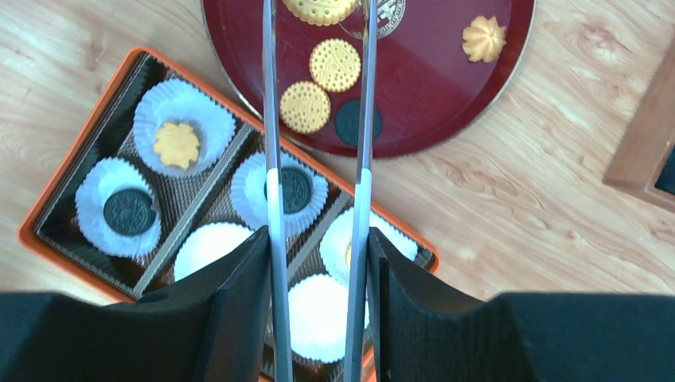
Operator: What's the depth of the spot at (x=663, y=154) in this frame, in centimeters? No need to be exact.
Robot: 32 cm
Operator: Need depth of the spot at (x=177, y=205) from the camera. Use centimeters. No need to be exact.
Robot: 33 cm
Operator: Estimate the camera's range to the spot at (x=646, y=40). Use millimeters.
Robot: 347 mm
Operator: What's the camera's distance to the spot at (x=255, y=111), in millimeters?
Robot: 309 mm
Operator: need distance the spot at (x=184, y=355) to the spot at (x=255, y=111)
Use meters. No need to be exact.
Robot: 0.27 m
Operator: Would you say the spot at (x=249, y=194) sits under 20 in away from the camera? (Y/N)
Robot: Y
